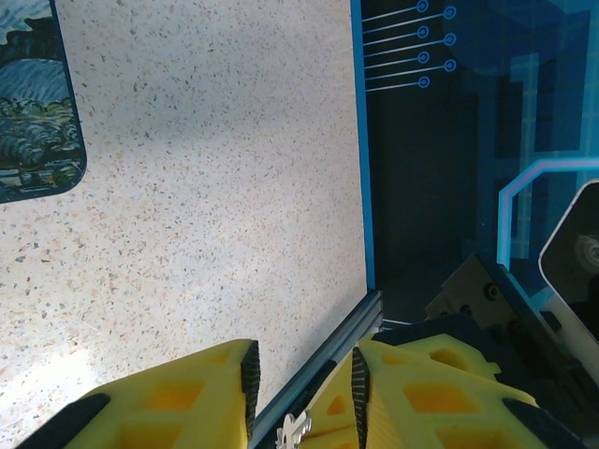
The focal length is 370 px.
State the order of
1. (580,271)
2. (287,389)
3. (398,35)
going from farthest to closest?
(398,35) → (287,389) → (580,271)

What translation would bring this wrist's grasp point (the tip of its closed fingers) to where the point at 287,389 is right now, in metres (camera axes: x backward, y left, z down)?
(-0.331, 0.015, 0.159)

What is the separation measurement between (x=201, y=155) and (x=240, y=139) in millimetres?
53

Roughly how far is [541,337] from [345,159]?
1.448ft

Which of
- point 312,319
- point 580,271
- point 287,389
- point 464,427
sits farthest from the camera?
point 312,319

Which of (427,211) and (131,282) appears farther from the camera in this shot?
(427,211)

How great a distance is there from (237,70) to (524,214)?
1.544 ft

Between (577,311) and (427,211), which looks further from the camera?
(427,211)

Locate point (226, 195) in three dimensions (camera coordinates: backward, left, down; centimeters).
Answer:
(-32.7, 6.6, -2.5)

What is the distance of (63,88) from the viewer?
138mm

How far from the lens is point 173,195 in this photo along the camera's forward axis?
0.277 m

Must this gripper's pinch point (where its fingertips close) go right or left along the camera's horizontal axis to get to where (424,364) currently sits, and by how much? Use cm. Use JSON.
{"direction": "right", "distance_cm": 2.4}

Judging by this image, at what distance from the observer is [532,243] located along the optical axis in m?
0.552

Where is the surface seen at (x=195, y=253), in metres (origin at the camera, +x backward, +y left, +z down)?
(-0.298, 0.085, 0.025)

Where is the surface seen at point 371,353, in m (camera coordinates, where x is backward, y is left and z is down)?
(-0.080, -0.016, 0.028)

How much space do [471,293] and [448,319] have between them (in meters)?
0.027

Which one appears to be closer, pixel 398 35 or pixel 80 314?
pixel 80 314

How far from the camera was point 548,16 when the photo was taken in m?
0.481

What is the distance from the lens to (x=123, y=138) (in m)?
0.240

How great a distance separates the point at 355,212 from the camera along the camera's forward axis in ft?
1.910

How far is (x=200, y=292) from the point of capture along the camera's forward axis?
0.305 m

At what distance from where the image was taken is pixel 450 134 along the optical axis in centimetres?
57.5

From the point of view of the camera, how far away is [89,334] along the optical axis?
0.740ft

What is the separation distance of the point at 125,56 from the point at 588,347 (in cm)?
28.7

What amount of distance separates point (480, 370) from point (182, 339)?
9.31 inches

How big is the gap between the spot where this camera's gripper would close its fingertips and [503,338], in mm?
79

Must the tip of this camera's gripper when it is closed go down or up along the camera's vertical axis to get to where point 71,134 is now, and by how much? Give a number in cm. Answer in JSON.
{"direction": "up", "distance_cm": 7.0}
